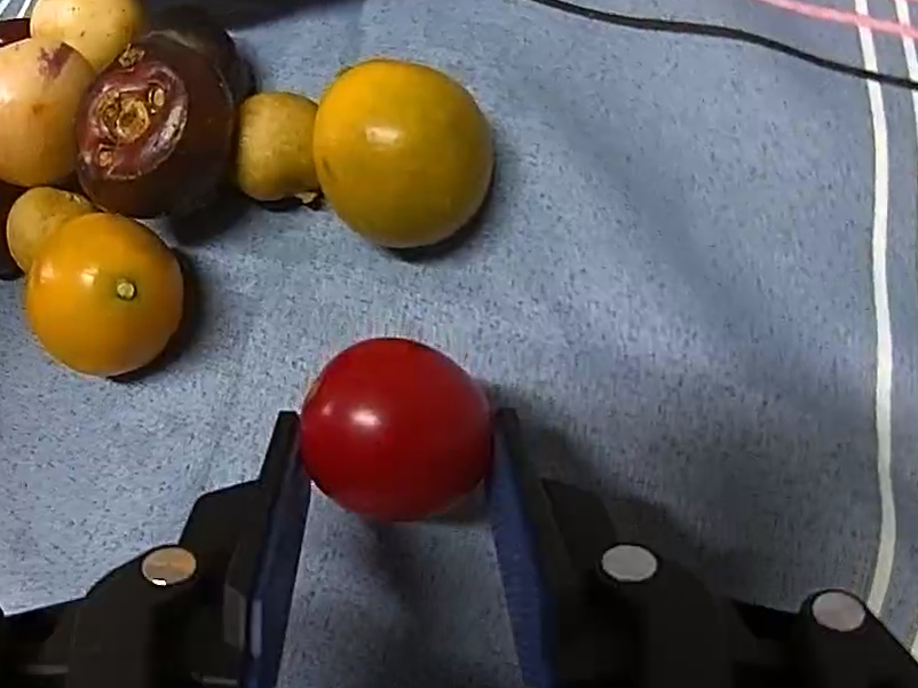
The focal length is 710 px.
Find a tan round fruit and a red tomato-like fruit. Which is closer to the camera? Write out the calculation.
Tan round fruit: at (274, 155), depth ~ 15.9 cm
Red tomato-like fruit: at (395, 418), depth ~ 10.2 cm
Depths: 10.2 < 15.9
Closer to the camera: red tomato-like fruit
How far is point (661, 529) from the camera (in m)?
0.124
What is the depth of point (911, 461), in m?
0.114
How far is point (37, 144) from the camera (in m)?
0.158
